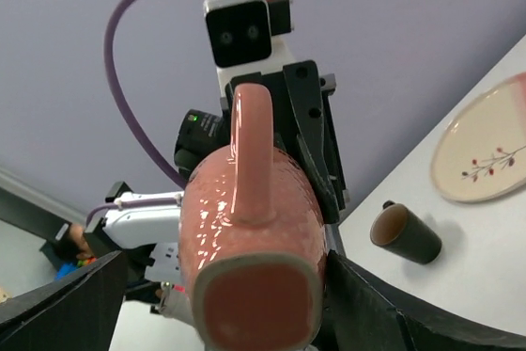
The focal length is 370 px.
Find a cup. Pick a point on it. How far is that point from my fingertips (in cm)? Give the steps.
Where the fingertips would meet: pixel (224, 260), depth ~ 14.9 cm
Cup: pixel (400, 232), depth ~ 49.5 cm
Forward = object depth - fingertip depth = 49.5 - 14.9 = 34.6 cm
Right of the fingertips ~ 22.4 cm
Down from the fingertips ~ 0.6 cm
Distance = sqrt(forward**2 + right**2 + down**2) = sqrt(34.6**2 + 22.4**2 + 0.6**2) = 41.2 cm
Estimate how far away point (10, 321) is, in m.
0.079
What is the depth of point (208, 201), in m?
0.136
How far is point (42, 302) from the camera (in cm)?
9.2
